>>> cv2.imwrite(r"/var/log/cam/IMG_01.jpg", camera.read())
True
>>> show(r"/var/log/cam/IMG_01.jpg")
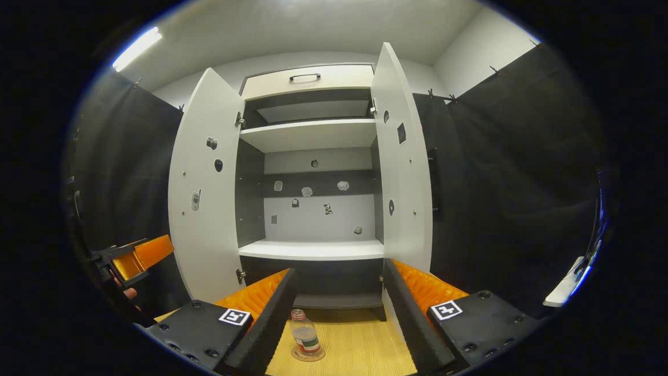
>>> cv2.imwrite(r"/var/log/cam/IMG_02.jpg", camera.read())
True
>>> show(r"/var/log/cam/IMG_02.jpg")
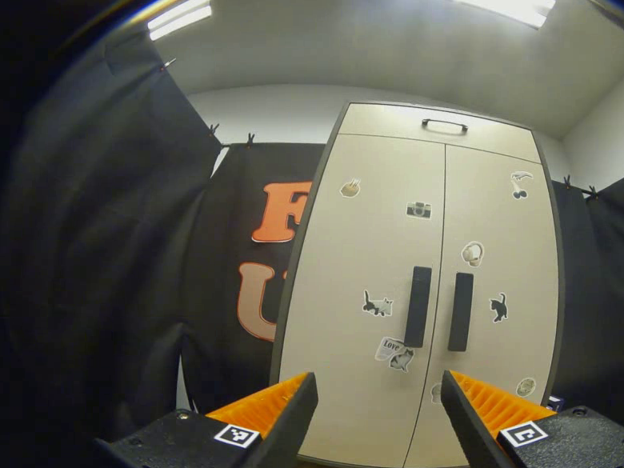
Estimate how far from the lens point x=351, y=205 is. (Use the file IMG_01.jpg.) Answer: Approximately 82.5 cm
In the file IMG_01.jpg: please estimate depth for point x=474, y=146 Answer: Approximately 91.0 cm
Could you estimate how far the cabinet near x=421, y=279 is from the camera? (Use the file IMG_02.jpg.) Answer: Approximately 36.8 cm
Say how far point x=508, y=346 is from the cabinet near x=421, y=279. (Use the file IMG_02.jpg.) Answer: Approximately 22.0 cm
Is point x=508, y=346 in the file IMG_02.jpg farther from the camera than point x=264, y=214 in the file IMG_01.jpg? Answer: No
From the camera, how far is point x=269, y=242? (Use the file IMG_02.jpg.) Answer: Approximately 102.0 cm
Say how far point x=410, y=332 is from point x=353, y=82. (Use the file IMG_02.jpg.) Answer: Approximately 194.7 cm
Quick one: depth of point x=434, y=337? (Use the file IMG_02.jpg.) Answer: Approximately 35.3 cm
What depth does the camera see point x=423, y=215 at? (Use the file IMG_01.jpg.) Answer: Approximately 26.8 cm
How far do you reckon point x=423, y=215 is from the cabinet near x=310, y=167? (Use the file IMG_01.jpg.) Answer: Approximately 65.4 cm
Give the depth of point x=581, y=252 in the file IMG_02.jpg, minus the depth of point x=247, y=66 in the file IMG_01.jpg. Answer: -93.4 cm
